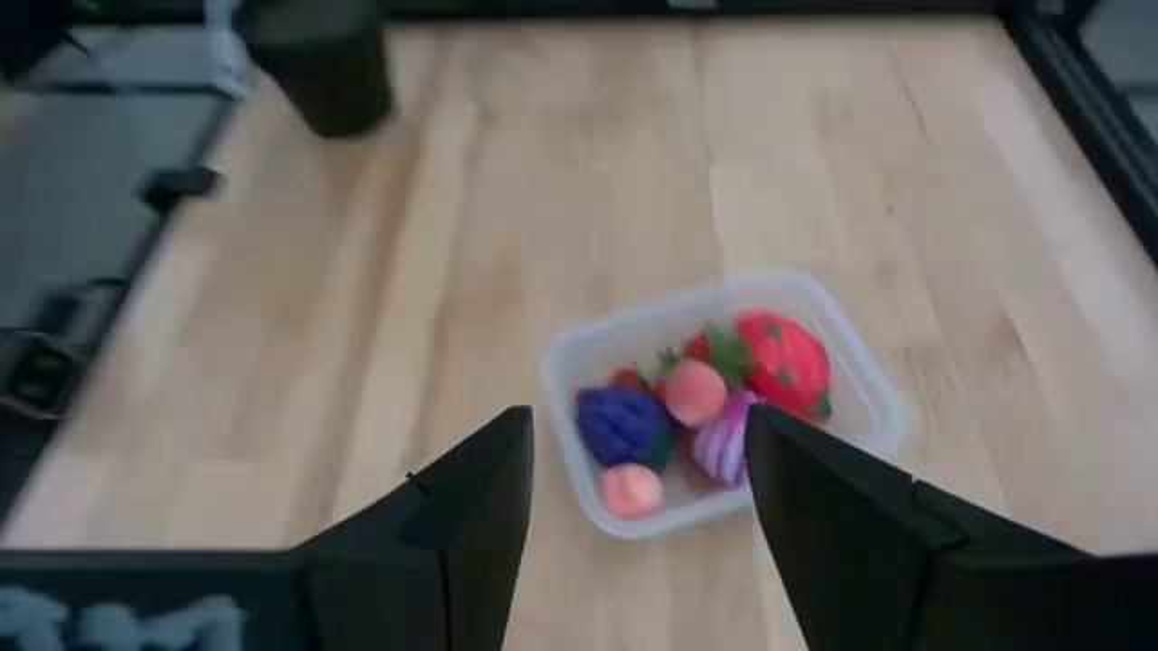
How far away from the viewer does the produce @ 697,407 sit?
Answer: I'd estimate 29.4 cm.
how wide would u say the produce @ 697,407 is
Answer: Around 3.1 cm, I'd say.
